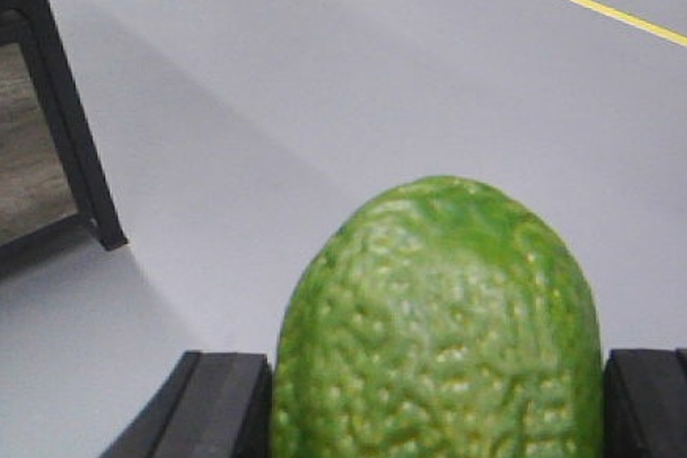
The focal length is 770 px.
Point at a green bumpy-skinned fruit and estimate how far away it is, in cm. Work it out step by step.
Location: (436, 403)
Endpoints: (274, 388), (601, 388)
Size in pixels = 601 - 274 = 327 px
True size ~ 4.5 cm
Distance from the camera = focal length * true size / size in pixels = 770 * 4.5 / 327 = 10.6 cm
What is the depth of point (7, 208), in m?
1.54
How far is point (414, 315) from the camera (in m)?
0.10
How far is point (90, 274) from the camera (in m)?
1.70
